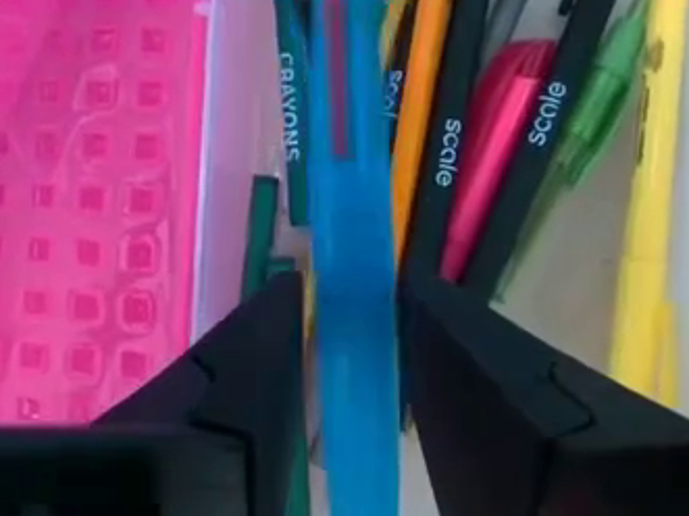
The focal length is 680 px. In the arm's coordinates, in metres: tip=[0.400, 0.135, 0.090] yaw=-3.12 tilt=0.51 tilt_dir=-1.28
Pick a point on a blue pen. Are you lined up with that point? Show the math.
Blue pen: at (348, 200)
Where the gripper would land: (356, 303)
Error right in the picture ≈ -0.002 m
Error up in the picture ≈ 0.016 m
Picture right, in the arm's axes = (cos(yaw), sin(yaw)) = (cos(-3.12), sin(-3.12)) = (-1.000, -0.022)
Picture up, in the arm's axes = (-sin(yaw), cos(yaw)) = (0.022, -1.000)
Move = error right * picture right + error up * picture up = -0.002 * (-1.000, -0.022) + 0.016 * (0.022, -1.000) = (0.002, -0.016) m
Target = tip + move = (0.400, 0.135) + (0.002, -0.016) = (0.402, 0.119) m
Distance to move = sqrt(0.002^2 + (-0.016)^2) = 0.016 m
Lined up (within 0.02 m)? 0.016 < 0.02, so yes
